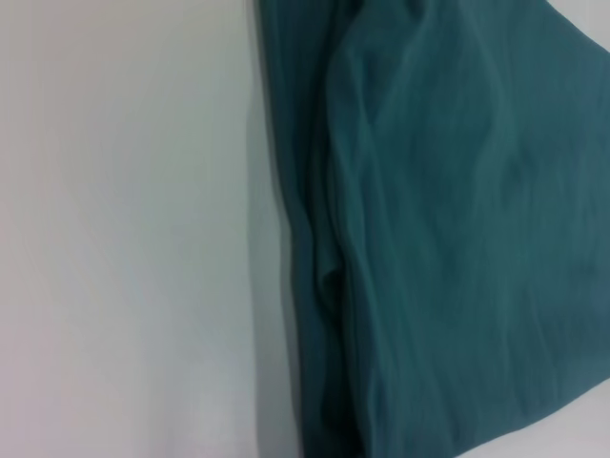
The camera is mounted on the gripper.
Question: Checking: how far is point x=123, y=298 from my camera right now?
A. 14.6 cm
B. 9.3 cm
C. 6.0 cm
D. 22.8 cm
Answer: A. 14.6 cm

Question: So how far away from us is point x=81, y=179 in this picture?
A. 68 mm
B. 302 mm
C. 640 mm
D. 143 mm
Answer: D. 143 mm

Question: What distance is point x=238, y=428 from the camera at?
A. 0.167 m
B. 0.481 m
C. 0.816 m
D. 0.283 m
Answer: A. 0.167 m

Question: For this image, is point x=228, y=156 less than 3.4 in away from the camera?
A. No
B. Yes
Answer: A. No

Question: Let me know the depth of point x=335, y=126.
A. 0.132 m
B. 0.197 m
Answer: B. 0.197 m

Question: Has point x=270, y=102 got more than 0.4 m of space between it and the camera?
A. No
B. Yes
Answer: A. No

